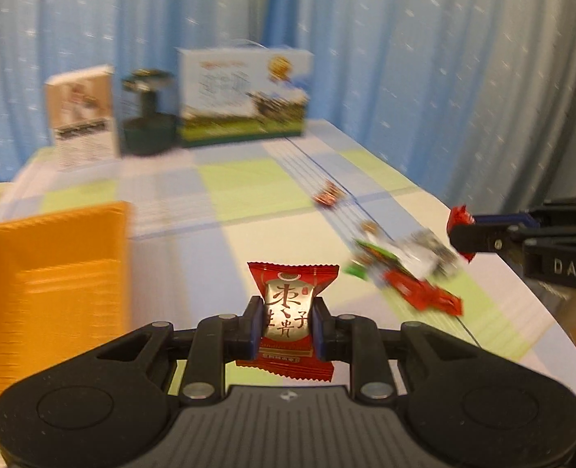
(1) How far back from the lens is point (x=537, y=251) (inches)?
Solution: Point (x=537, y=251) sits about 4.3 inches away.
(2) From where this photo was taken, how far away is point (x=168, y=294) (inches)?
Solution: Roughly 12.1 inches.
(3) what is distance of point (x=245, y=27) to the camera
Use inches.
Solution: Depth: 24.3 inches.
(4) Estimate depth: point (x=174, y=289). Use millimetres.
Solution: It's 316 millimetres away.
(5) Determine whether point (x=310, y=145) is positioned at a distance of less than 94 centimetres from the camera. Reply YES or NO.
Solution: YES
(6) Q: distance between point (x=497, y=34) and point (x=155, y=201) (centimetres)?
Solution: I get 113.6 centimetres.
